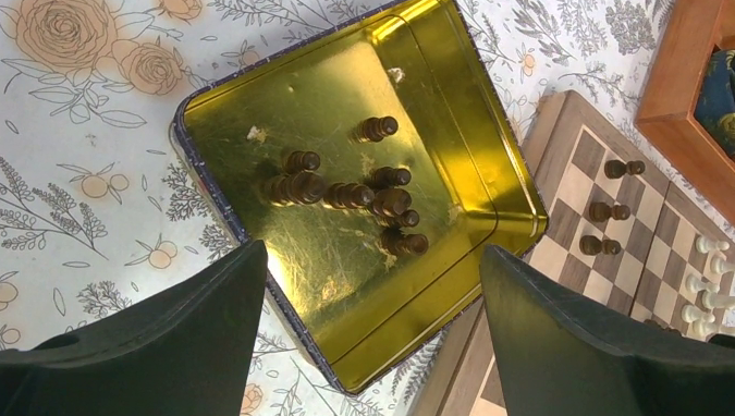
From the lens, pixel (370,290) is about 11.6 inches away.
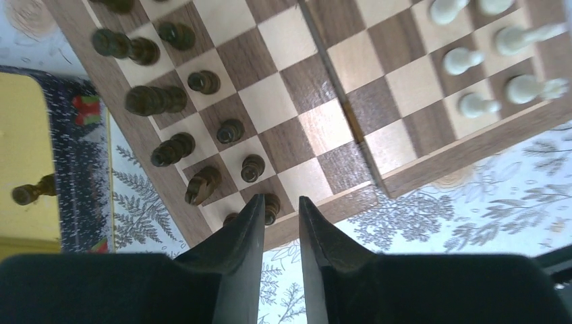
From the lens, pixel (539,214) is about 9.3 inches away.
